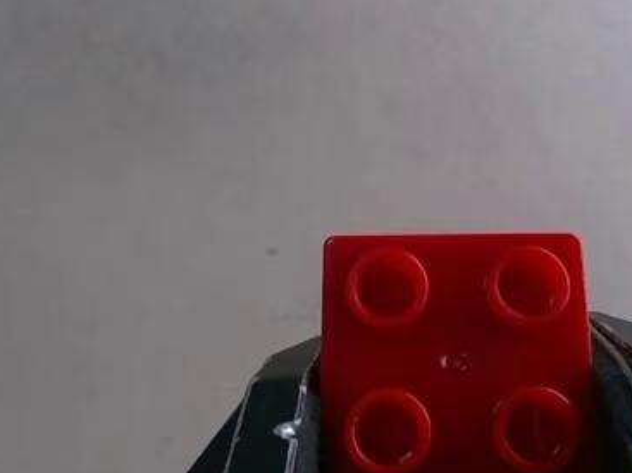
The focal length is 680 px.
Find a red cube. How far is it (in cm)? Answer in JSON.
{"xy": [458, 379], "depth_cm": 7.7}
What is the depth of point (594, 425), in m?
0.076
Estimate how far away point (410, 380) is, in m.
0.078
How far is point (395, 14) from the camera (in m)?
0.232
